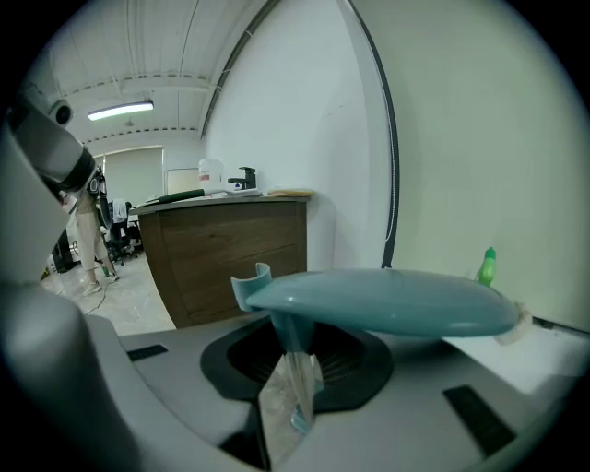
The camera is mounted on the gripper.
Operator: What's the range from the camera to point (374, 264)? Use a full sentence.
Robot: The estimated depth of point (374, 264) from the camera is 45.2 centimeters.
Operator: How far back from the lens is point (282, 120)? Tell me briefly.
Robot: Judging by eye, point (282, 120) is 50.7 centimeters from the camera.
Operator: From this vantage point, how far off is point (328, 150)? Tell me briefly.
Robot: Point (328, 150) sits 37.5 centimeters from the camera.
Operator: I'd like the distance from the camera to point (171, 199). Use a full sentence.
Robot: In this image, the depth of point (171, 199) is roughly 26.3 centimeters.
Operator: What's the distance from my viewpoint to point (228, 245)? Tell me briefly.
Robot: Point (228, 245) sits 34.0 centimeters from the camera.
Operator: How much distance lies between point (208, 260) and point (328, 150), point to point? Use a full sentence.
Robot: The real-world distance between point (208, 260) and point (328, 150) is approximately 45.5 centimeters.
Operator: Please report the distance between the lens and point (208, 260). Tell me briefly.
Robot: Judging by eye, point (208, 260) is 31.3 centimeters from the camera.
